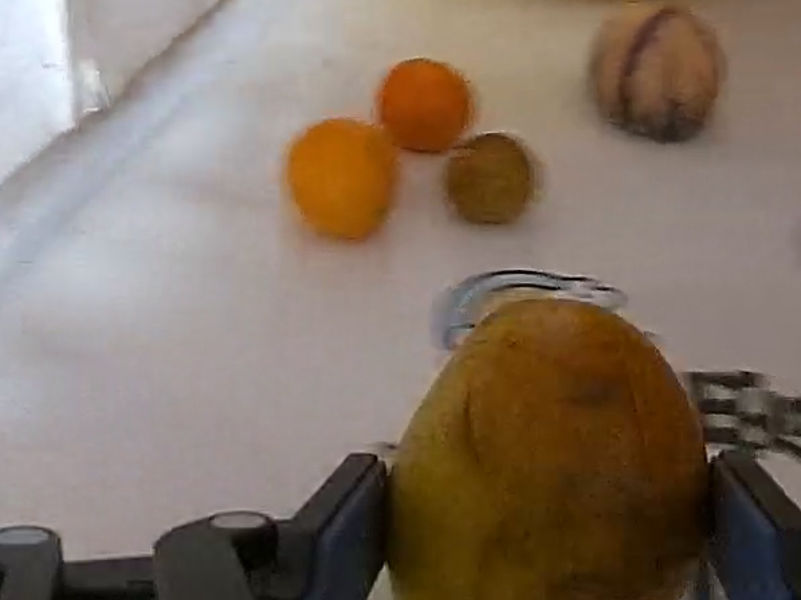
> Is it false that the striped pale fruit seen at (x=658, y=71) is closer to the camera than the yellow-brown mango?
yes
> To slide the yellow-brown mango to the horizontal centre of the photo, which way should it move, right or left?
left
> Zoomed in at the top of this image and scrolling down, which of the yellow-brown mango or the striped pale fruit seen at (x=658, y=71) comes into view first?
the striped pale fruit
